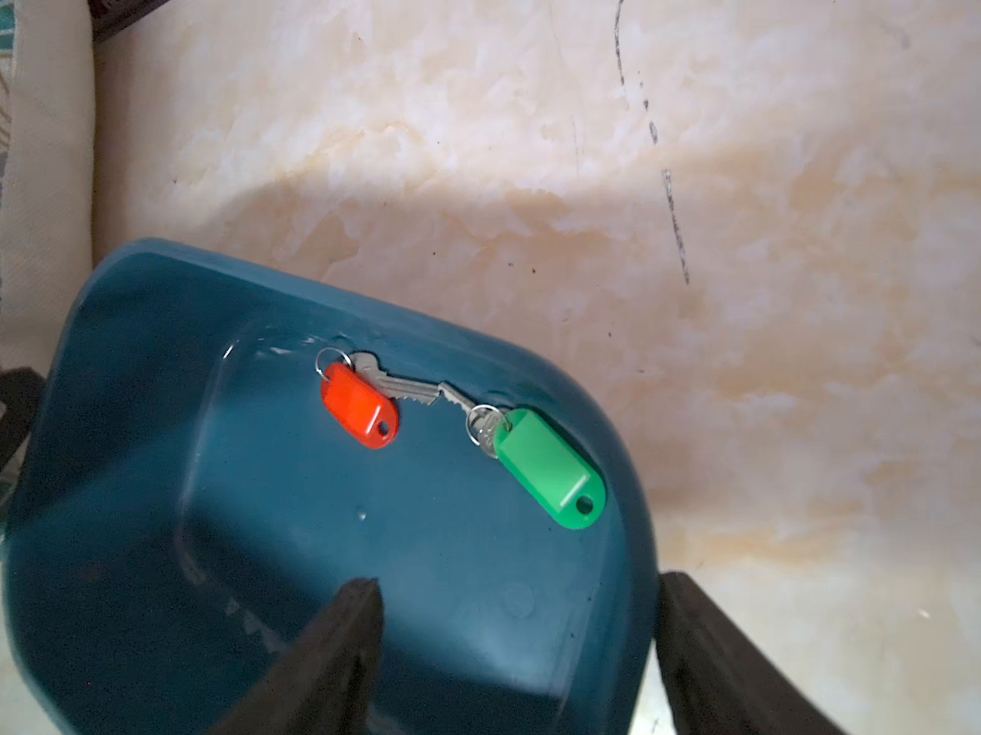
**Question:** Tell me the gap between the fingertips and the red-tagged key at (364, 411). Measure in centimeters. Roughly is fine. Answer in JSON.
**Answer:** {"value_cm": 12}

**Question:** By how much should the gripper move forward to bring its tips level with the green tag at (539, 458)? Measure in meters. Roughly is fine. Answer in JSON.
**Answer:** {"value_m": 0.06}

